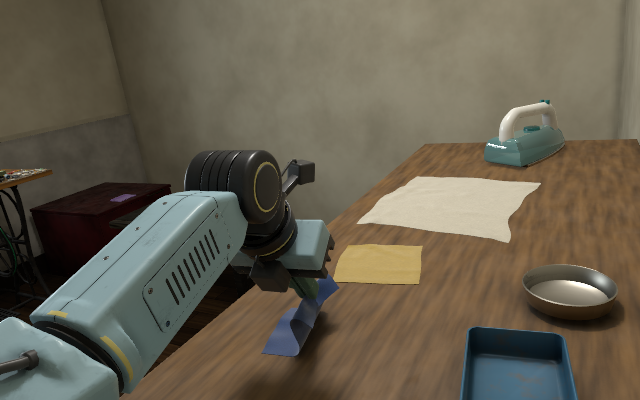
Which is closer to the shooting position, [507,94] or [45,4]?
[507,94]

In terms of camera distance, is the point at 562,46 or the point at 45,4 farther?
the point at 45,4

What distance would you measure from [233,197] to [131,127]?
3.56 m

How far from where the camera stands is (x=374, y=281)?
73.6 cm

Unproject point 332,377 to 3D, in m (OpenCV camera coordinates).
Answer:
(0.014, 0.203, 0.538)

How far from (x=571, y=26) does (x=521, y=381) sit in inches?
82.59

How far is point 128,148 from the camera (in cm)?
360.8

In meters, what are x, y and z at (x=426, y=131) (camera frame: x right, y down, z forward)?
(0.584, -0.376, 2.576)

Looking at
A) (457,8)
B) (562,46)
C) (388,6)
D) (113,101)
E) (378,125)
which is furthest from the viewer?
(113,101)

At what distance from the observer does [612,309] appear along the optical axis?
590 mm

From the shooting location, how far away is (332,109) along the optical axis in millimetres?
2798

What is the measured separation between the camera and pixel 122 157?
11.690 ft

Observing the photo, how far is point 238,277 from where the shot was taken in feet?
7.20

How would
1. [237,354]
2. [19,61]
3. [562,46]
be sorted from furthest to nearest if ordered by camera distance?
[19,61] > [562,46] > [237,354]

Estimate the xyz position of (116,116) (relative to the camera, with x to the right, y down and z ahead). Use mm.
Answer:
(-1521, -624, 3510)

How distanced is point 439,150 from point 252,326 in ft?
3.34

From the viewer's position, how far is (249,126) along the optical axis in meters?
3.12

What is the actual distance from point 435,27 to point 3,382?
245.8cm

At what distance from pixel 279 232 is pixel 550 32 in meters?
2.16

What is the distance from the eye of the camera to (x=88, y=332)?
0.27 meters

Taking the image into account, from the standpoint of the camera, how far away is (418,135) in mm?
2605

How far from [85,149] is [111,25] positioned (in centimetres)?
92.5
